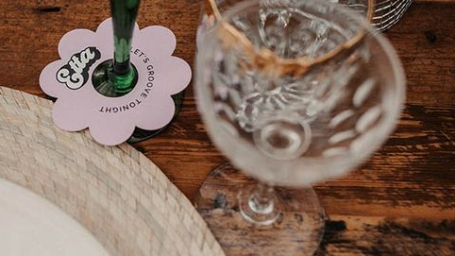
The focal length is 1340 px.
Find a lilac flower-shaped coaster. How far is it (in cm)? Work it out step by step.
Position in the image: (115, 109)
Opposite edges: (45, 92), (189, 73)
Span in pixels = √((189 − 45)² + (92 − 73)²) = 145 px
Physical span ≈ 7.8 cm
Distance from the camera = focal length × physical span ÷ span in pixels = 1340 × 7.8 ÷ 145 = 72.1 cm
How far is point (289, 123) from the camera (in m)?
0.655
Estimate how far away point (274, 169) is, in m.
0.593
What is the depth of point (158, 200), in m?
0.676
